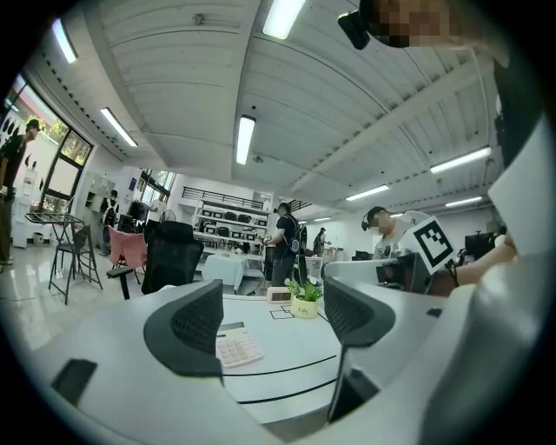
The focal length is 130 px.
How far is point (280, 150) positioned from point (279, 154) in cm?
12.3

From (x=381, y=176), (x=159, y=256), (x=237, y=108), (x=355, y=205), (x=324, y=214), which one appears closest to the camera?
(x=159, y=256)

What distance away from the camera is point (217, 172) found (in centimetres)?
345.8

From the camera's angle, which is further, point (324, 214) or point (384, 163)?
point (324, 214)

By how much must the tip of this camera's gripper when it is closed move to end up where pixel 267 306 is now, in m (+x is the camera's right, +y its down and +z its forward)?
(-0.050, 0.360, 0.441)

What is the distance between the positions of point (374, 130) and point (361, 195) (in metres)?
1.931

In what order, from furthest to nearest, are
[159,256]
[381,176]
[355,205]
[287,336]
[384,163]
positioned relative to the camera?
1. [355,205]
2. [381,176]
3. [384,163]
4. [159,256]
5. [287,336]

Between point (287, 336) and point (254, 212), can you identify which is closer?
point (287, 336)

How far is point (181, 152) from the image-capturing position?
2.561 metres

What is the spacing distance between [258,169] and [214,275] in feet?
8.652

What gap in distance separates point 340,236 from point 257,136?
5.134 metres

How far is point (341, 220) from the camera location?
5538 mm

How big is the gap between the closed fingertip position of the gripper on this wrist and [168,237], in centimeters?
123.9

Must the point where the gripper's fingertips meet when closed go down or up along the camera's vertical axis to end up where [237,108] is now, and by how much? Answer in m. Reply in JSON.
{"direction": "up", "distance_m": 1.614}

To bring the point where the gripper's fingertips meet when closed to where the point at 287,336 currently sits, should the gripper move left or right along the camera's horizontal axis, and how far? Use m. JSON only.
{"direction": "right", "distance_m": 0.032}

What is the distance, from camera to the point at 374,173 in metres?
2.584

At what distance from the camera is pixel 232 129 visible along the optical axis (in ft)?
5.716

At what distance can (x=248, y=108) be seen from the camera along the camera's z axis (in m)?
1.529

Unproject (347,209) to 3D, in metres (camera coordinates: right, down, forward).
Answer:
(2.948, -0.410, 4.986)

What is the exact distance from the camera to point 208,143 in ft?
7.536

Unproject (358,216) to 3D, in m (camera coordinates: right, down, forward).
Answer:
(3.405, -0.089, 4.915)

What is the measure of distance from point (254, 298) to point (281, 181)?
3566mm

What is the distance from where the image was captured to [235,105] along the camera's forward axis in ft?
4.244

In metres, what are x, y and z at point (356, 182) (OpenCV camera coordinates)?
(2.175, -1.000, 3.155)

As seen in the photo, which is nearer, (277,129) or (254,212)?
(277,129)

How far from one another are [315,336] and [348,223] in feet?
18.810

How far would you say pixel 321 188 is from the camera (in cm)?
389.9
